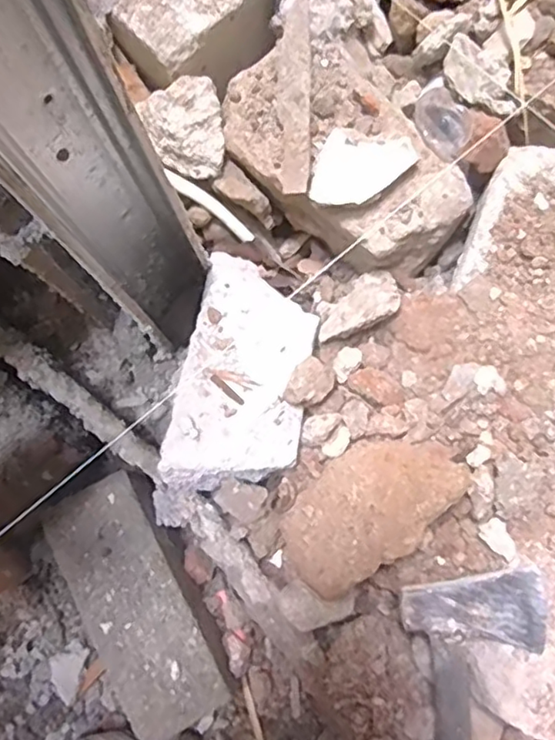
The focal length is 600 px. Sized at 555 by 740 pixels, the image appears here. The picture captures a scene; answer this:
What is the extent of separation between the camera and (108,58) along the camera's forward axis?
0.257m

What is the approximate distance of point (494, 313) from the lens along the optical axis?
0.425 metres

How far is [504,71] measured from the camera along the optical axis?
0.440 m

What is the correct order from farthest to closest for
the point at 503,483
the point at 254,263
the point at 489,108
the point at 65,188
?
the point at 254,263 > the point at 489,108 > the point at 503,483 > the point at 65,188

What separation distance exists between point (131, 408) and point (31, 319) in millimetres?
133

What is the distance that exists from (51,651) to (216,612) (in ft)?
0.479

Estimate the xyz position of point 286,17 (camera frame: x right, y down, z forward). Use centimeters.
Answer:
(0.7, -26.6, 45.2)

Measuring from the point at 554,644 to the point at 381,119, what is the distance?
38.8 cm

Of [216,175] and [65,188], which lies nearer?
[65,188]

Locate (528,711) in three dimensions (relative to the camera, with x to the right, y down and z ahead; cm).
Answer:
(16.0, 21.7, 37.3)

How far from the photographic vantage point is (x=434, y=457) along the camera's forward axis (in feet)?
1.339

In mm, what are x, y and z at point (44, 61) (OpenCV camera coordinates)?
(-106, -141, 278)

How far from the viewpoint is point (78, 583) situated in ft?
1.584

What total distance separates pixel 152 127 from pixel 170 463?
254 millimetres

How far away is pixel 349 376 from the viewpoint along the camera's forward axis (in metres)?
0.446

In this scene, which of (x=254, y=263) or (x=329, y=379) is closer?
(x=329, y=379)

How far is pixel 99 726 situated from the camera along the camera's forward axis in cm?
49.4

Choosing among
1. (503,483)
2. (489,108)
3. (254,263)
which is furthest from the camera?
(254,263)

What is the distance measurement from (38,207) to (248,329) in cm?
19.0

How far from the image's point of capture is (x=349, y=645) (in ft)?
1.417

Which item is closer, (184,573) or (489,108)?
(489,108)

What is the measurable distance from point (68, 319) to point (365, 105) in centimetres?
32.0

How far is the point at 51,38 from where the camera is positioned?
0.273 m
